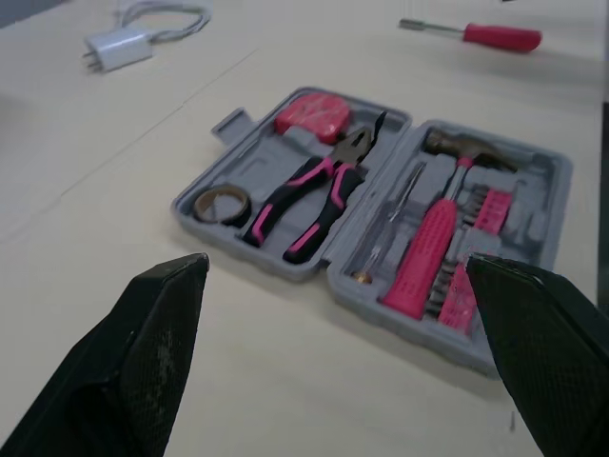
Q1. From the camera, how far is pixel (183, 221)?
a: 16.1 centimeters
b: 25.9 centimeters
A1. b

Q2. So how far away from us is pixel (495, 176) in this picture?
a: 13.6 centimeters
b: 28.2 centimeters
c: 58.2 centimeters
d: 120.5 centimeters
A2. b

Q3. Can you see whether pixel (576, 429) or pixel (501, 268) is farther from the camera?
a: pixel (501, 268)
b: pixel (576, 429)
A3. a

